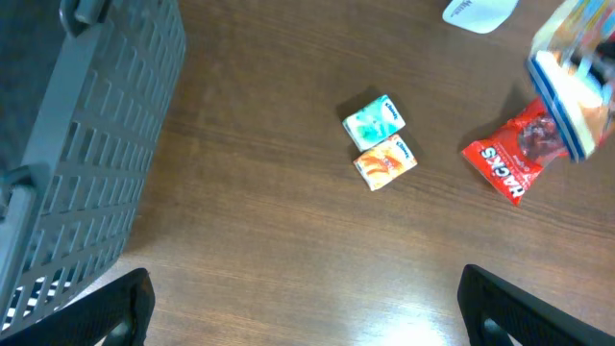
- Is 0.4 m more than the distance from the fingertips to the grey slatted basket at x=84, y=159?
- yes
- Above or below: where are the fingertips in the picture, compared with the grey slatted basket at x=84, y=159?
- below
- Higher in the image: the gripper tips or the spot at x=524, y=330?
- the gripper tips
